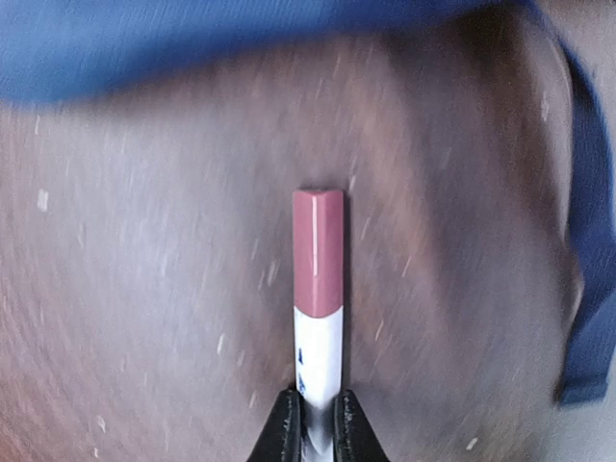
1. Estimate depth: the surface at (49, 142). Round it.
7 centimeters.
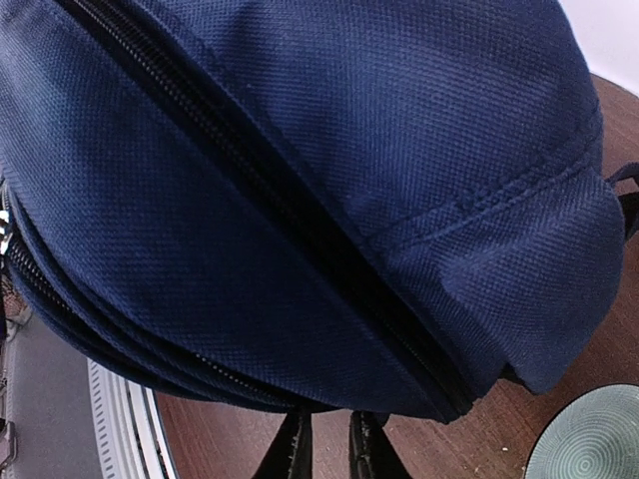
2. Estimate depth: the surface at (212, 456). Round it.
26 centimeters.
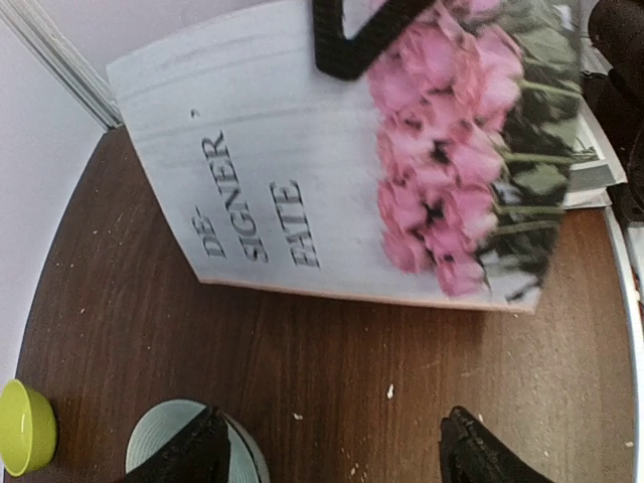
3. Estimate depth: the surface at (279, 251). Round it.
19 centimeters.
